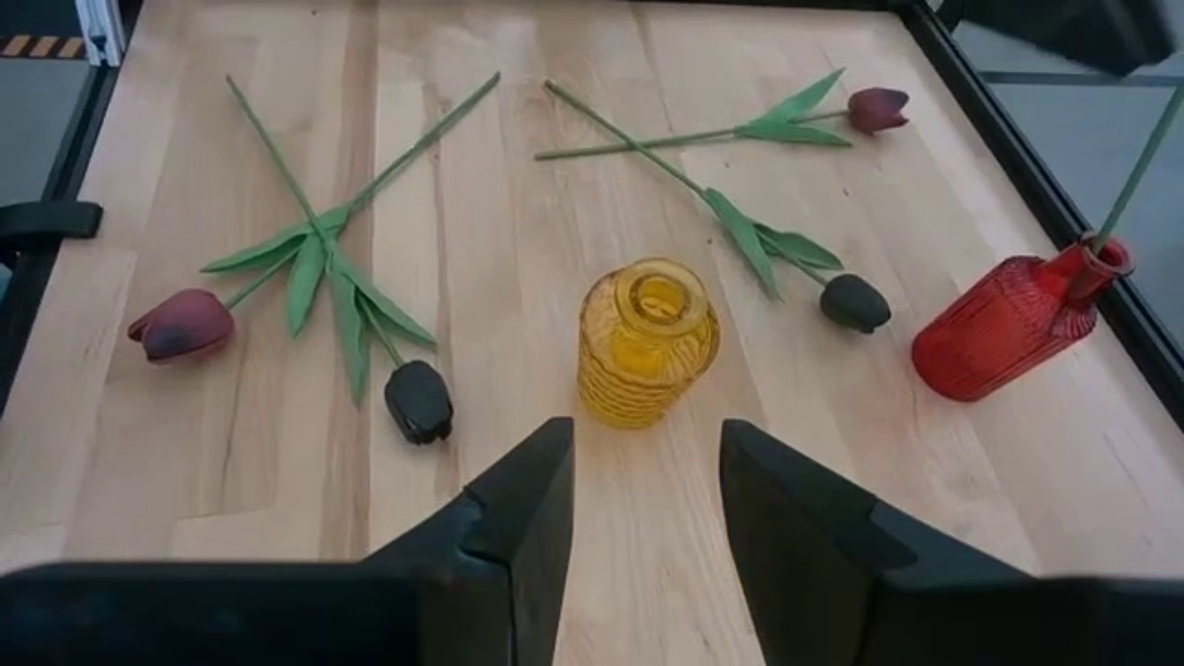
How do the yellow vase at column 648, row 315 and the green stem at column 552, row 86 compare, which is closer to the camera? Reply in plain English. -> The yellow vase, by the look of it.
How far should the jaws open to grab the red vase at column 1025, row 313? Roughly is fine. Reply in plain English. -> About 6 cm, judging by the image.
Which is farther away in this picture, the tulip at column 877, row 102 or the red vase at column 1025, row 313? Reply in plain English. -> Farther: the tulip
